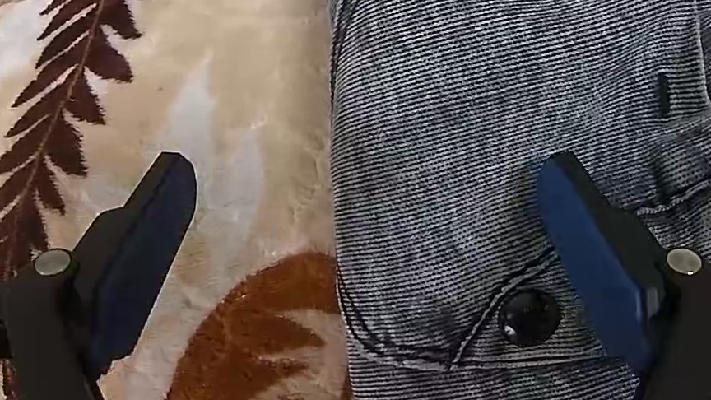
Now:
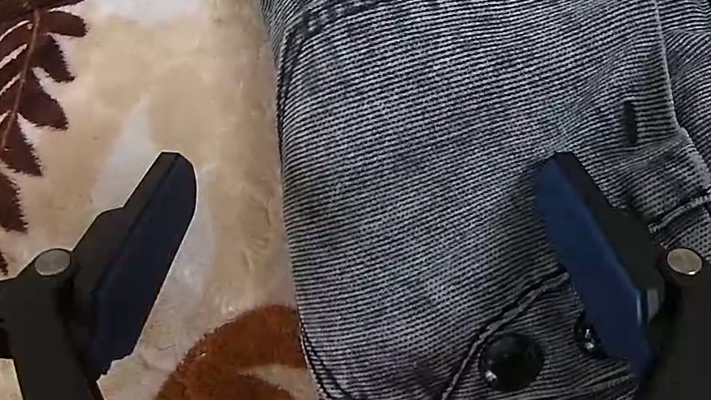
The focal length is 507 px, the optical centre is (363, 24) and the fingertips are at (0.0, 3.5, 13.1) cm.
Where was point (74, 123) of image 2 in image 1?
[139, 76]
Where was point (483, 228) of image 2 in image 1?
[513, 185]
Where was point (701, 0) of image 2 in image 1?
out of view
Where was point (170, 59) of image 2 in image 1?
[234, 19]
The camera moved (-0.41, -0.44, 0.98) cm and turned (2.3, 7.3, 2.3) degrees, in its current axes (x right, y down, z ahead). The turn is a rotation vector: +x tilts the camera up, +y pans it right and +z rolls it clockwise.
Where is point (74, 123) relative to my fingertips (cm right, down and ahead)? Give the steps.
Match in image 1: (139, 76)
Lens distortion: too large to triangulate
Estimated depth ≈ 15.9 cm
Right of the camera ≈ -10.4 cm
Down from the camera ≈ 3.6 cm
From the fingertips = (right, down, depth) − fingertips = (-10.4, 3.6, 15.9) − (0.0, 3.5, 13.1) = (-10.4, 0.1, 2.8) cm
Between the fingers? no
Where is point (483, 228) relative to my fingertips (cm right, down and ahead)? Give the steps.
Match in image 1: (513, 185)
Lens distortion: too large to triangulate
Estimated depth ≈ 10.3 cm
Right of the camera ≈ 2.6 cm
Down from the camera ≈ 4.5 cm
From the fingertips = (right, down, depth) − fingertips = (2.6, 4.5, 10.3) − (0.0, 3.5, 13.1) = (2.6, 1.0, -2.8) cm
Between the fingers? maybe
